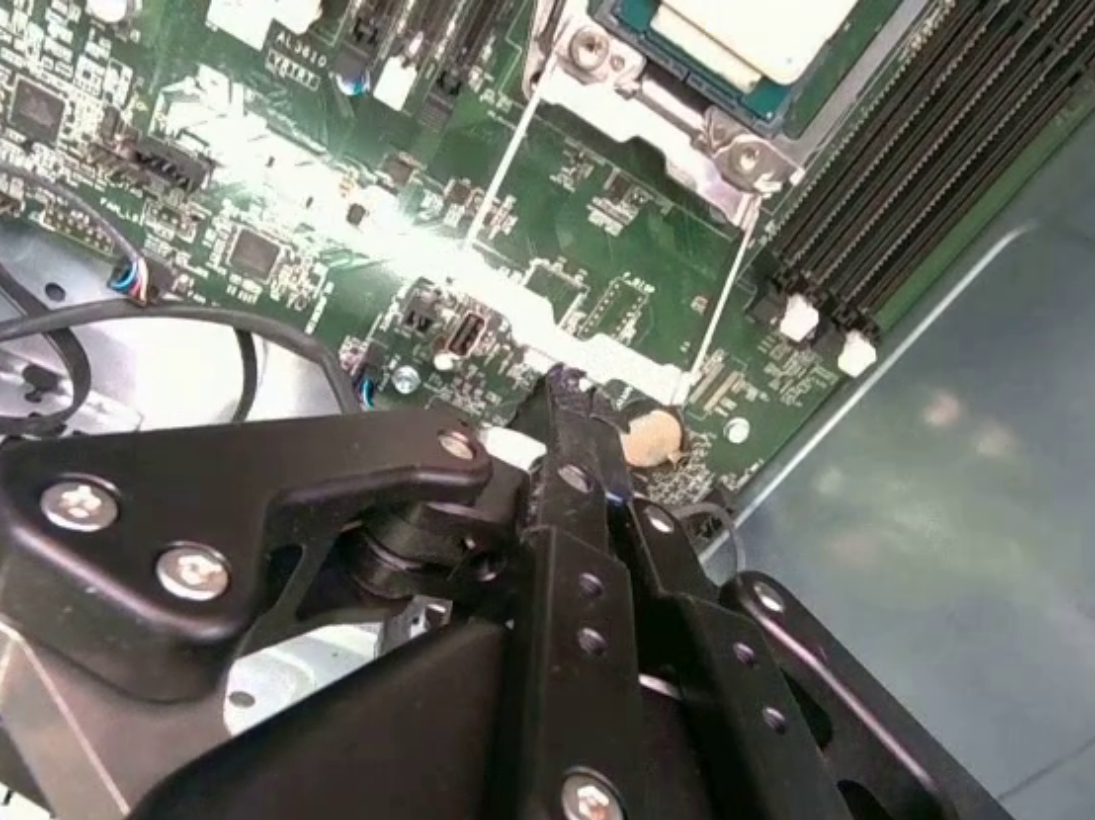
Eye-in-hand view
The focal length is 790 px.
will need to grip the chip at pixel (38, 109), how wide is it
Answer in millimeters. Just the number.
13

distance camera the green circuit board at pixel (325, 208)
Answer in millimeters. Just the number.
201

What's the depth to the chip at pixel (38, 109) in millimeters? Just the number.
187

